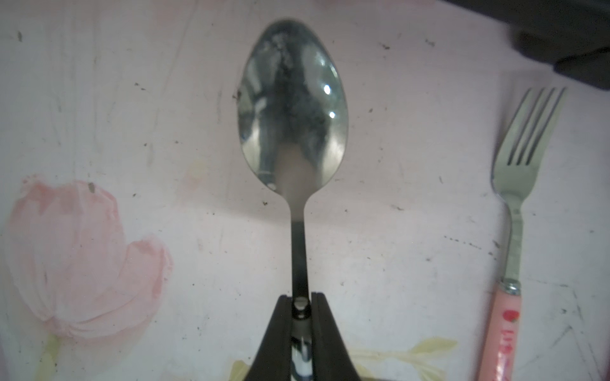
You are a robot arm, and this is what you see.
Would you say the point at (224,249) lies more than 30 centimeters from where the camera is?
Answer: no
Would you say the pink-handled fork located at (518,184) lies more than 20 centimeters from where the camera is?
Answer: no
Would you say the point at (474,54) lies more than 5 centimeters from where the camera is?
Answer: yes
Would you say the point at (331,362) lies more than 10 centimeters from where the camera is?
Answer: no
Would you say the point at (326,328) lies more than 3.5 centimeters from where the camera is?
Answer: yes
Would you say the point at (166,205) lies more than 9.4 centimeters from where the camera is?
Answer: yes
